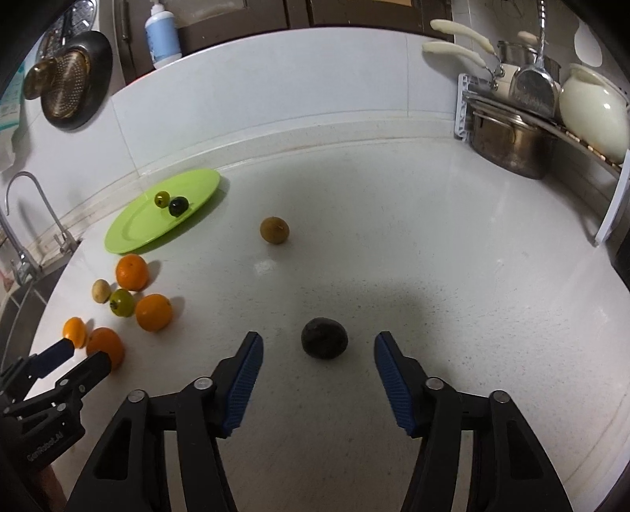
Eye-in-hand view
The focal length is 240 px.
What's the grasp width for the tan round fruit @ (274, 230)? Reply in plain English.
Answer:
The real-world width of the tan round fruit @ (274, 230) is close to 2.8 cm.
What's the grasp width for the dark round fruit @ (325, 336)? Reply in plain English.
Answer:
The real-world width of the dark round fruit @ (325, 336) is close to 2.8 cm.
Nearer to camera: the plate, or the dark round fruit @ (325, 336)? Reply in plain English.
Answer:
Checking the plate against the dark round fruit @ (325, 336), the one with less depth is the dark round fruit.
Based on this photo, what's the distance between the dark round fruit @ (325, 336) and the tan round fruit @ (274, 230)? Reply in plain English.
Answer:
Straight-line distance, the dark round fruit @ (325, 336) to the tan round fruit @ (274, 230): 11.8 cm.
